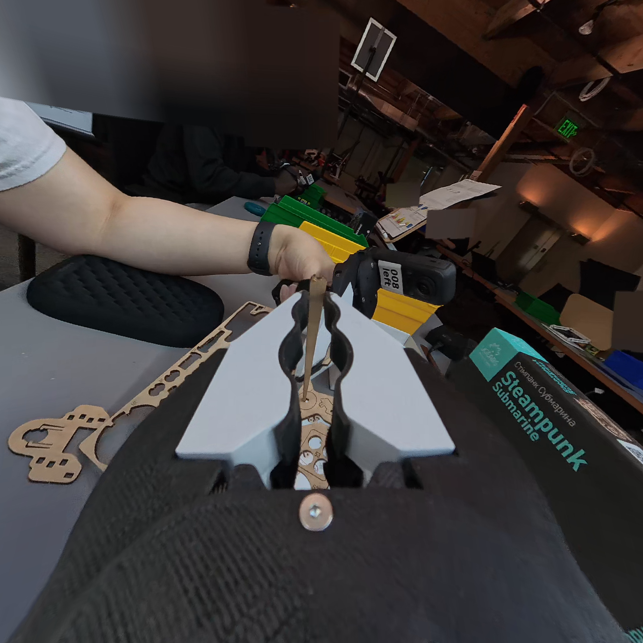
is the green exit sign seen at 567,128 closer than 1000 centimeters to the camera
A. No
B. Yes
B.
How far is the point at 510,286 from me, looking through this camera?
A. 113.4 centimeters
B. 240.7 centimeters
B.
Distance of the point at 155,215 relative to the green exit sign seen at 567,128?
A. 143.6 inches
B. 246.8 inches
B.
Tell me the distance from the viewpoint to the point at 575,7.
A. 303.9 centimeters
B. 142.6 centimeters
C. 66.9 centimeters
A.
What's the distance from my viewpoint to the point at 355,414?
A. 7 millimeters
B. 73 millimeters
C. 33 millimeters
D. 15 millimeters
B.
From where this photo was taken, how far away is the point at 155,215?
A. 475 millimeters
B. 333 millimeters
B.
